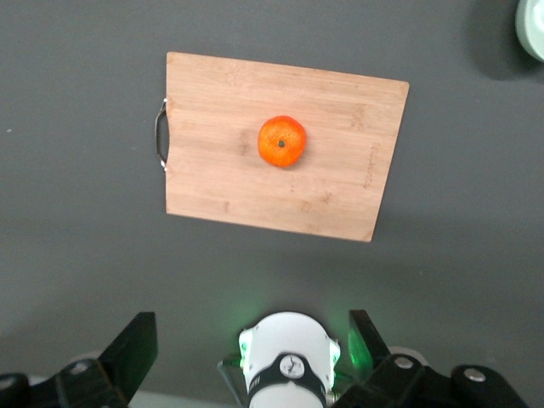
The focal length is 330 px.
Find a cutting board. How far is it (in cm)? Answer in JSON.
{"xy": [222, 98], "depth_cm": 46.0}
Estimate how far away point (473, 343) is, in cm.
58.2
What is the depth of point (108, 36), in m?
0.452
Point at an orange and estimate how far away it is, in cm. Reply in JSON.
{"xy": [282, 136], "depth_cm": 41.8}
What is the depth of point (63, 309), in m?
0.619
